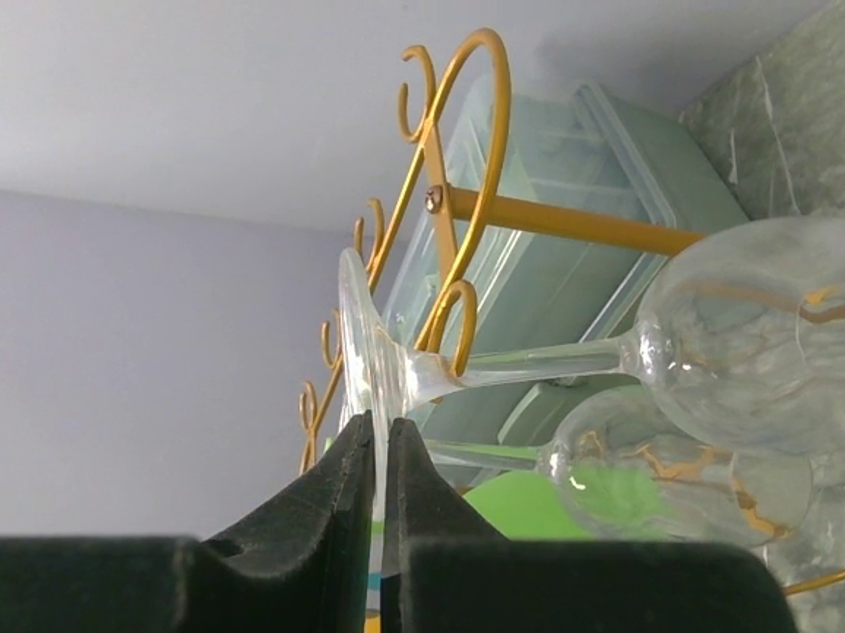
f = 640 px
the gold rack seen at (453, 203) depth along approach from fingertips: 8.4 centimetres
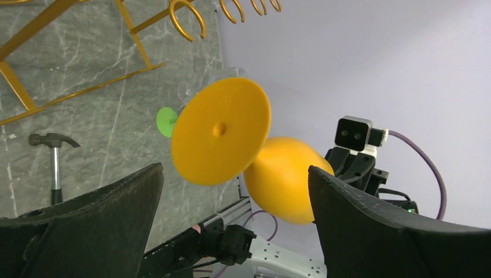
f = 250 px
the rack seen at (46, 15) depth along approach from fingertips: 16.0 centimetres
